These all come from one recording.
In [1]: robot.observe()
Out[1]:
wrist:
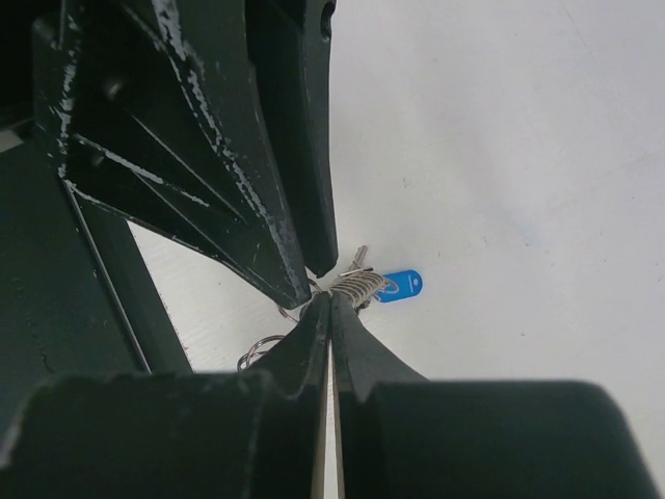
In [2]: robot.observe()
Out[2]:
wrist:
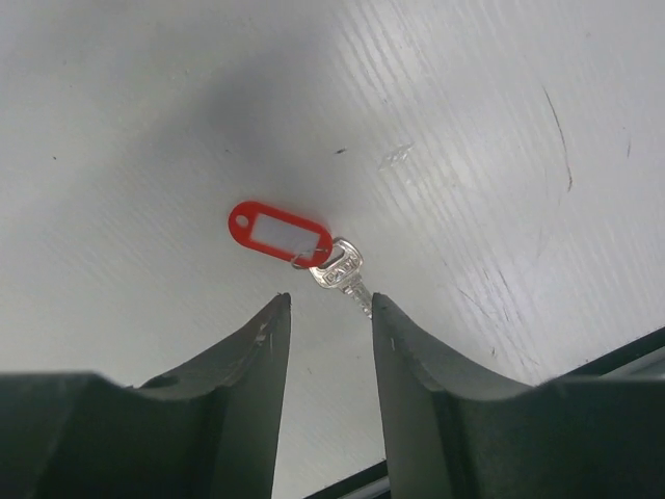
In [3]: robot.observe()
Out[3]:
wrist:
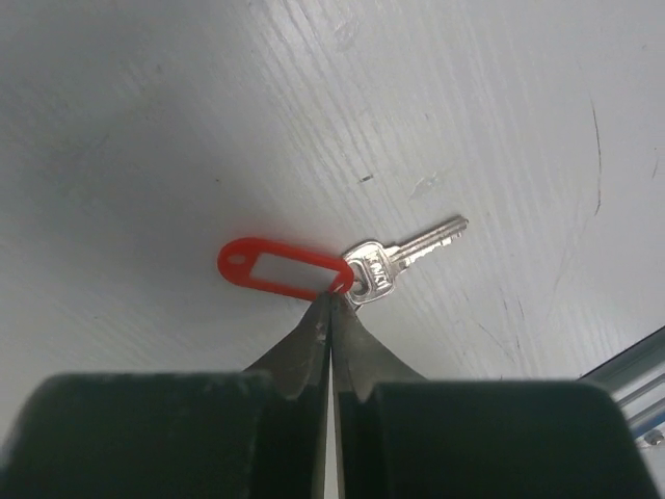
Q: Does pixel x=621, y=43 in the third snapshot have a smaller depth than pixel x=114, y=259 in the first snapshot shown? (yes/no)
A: Yes.
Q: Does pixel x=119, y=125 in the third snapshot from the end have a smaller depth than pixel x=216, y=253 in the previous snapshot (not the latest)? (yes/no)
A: Yes.
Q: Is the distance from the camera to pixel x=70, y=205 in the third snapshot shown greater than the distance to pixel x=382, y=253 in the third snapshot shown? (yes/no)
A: No.
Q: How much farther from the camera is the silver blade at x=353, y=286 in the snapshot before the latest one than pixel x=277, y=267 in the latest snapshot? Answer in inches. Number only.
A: 2.4
